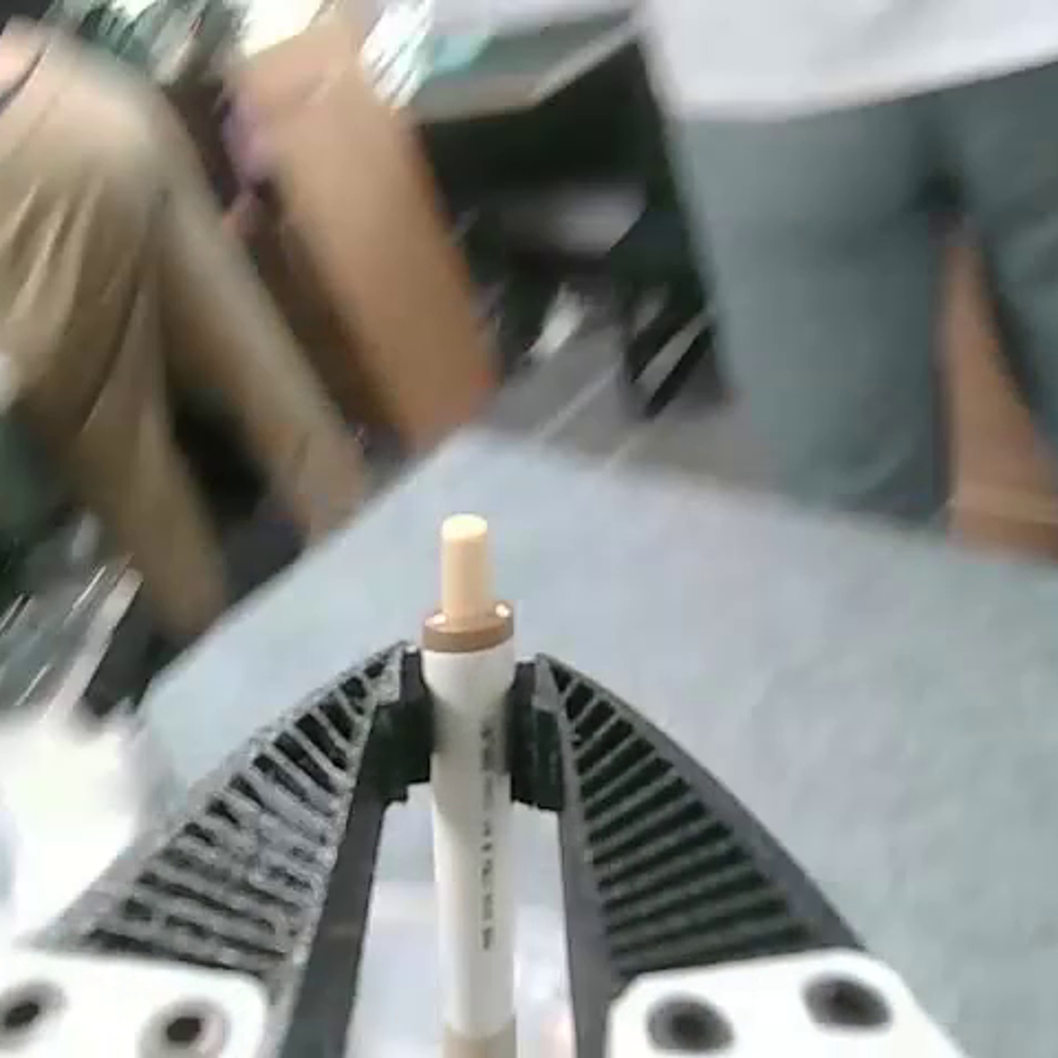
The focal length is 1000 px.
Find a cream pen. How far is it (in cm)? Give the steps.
Position in the image: (468, 772)
Edges: (431, 786), (510, 785)
Size in the image = √((510 - 431)² + (786 - 785)²) = 79 px
Actual size ≈ 1.1 cm
Distance from the camera = focal length · actual size / size in the image = 1000 · 1.1 / 79 = 13.9 cm
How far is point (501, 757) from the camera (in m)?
0.135
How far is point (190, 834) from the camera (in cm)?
9.6
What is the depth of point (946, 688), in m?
0.514
